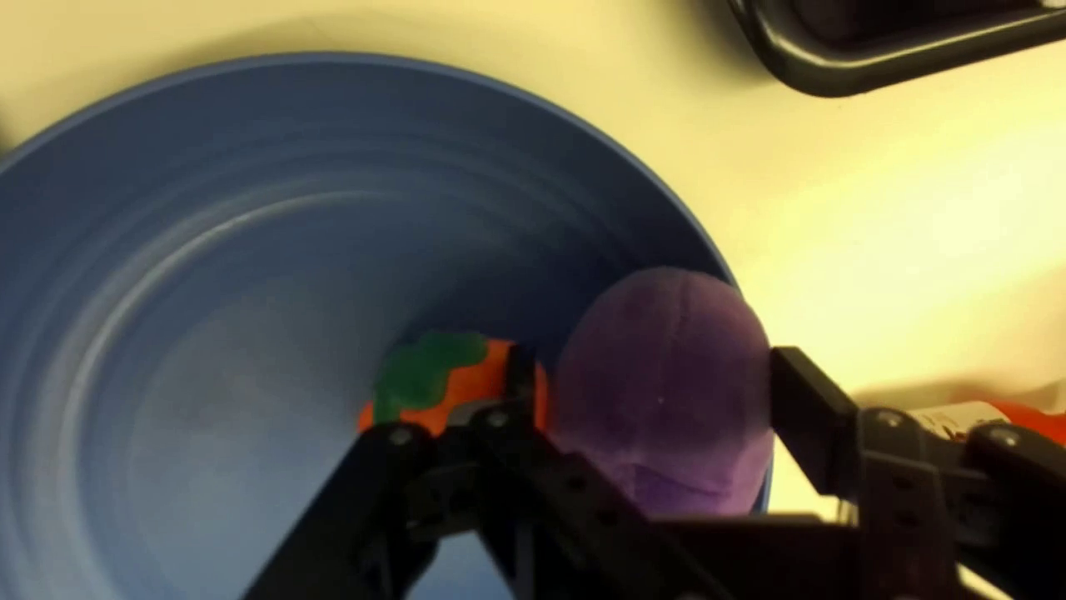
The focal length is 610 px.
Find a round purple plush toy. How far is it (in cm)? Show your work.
Pixel: (663, 417)
Opposite edges: (549, 392), (769, 392)
Size in the image = 769 - 549 = 220 px
Real size ~ 5.8 cm
Depth = focal length * real size / size in the image = 610 * 5.8 / 220 = 16.1 cm
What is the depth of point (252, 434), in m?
0.192
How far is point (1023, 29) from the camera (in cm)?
19.0
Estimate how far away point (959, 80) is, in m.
0.219
